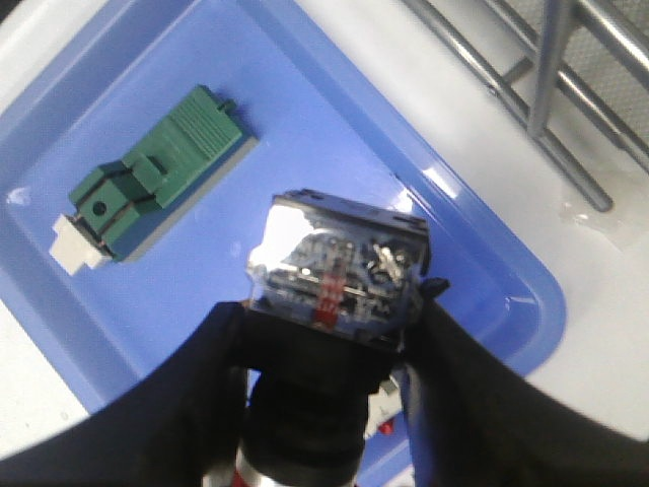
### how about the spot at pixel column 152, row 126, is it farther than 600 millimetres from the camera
nope

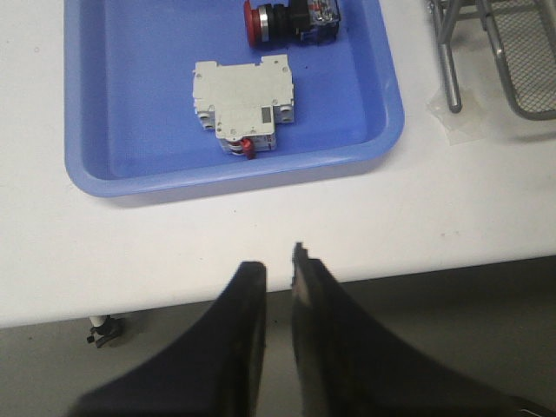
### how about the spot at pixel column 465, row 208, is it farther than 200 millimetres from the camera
yep

